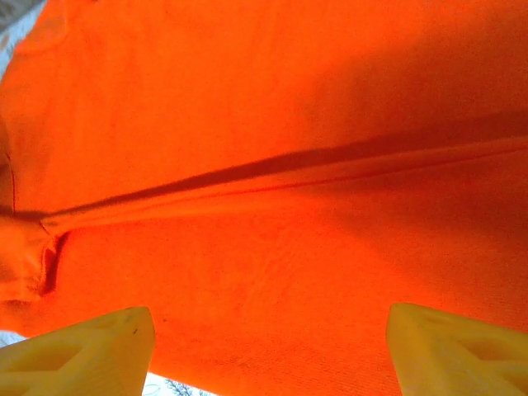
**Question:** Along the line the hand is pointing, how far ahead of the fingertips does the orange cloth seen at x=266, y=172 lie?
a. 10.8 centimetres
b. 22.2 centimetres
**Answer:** a

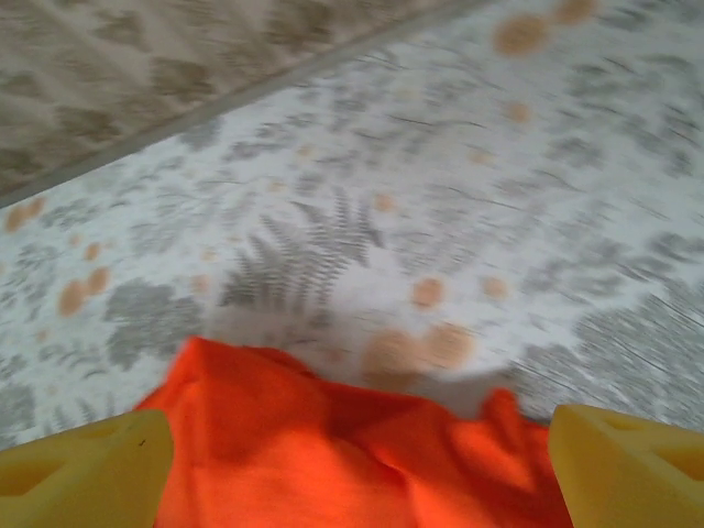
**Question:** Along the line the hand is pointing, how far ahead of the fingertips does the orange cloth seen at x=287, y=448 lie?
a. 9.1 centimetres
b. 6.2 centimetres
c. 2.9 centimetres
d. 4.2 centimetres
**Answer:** a

